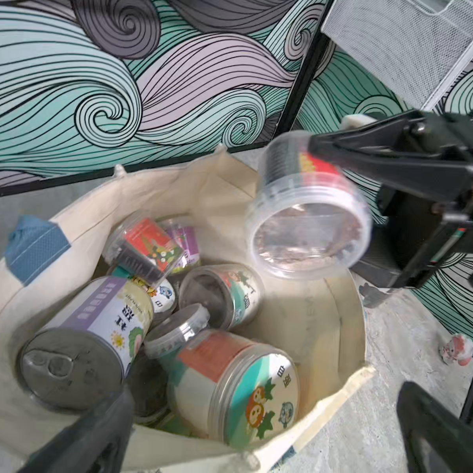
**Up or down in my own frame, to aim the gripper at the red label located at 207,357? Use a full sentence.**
In the gripper frame, pointing straight at the red label located at 207,357 requires the gripper to move down.

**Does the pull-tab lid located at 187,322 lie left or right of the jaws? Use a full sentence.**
The pull-tab lid located at 187,322 is positioned to the gripper's left.

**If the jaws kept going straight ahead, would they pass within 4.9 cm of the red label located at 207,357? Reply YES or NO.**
NO

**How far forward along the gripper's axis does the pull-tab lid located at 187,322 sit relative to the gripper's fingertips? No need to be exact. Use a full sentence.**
Moving straight along its axis, the tool tip reaches the level of the pull-tab lid located at 187,322 after 13 cm.

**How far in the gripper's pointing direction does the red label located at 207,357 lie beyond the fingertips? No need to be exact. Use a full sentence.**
Projected onto the approach axis, the distance from the fingertips to the red label located at 207,357 comes to 10 cm.

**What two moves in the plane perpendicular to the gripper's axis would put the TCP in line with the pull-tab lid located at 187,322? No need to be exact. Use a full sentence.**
Aligning the claw with the pull-tab lid located at 187,322 in the tool frame takes 7 cm to the left and 9 cm down.

